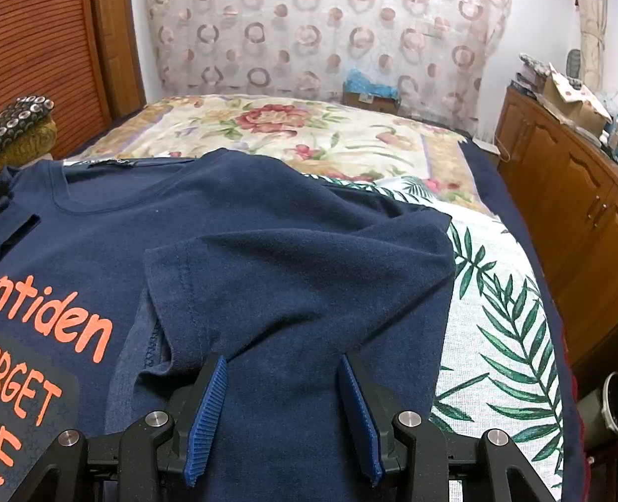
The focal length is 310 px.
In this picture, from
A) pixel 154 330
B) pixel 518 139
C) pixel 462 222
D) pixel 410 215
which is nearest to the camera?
pixel 154 330

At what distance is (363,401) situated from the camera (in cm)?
8.3

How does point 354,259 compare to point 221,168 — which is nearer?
point 354,259

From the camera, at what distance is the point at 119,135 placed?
0.91 m

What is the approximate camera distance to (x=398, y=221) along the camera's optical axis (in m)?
0.17

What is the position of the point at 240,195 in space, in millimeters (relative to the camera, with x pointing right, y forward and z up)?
(-43, 190, 36)

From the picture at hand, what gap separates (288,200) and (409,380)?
0.403 ft

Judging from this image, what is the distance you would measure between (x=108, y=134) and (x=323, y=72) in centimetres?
133.5

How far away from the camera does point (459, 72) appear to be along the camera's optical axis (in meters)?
1.49

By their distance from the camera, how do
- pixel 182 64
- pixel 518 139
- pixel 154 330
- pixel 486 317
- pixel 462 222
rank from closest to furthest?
pixel 154 330 < pixel 486 317 < pixel 462 222 < pixel 518 139 < pixel 182 64

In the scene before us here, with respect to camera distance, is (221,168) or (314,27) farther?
(314,27)

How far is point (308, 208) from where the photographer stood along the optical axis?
0.18 m

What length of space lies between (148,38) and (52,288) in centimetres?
233.0

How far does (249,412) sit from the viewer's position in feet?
0.33

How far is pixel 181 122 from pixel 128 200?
1.02m

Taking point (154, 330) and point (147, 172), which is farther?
point (147, 172)

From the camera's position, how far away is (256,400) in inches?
4.07

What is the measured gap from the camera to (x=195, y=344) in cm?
11.5

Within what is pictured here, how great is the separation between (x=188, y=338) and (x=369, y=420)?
79 mm

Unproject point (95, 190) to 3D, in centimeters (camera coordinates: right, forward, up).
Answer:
(-17.6, 20.8, 5.6)

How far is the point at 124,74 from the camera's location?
1548mm

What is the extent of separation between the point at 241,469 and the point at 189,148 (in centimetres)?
94.4

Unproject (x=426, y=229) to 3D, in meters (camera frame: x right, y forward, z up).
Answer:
(0.067, 0.165, 0.013)
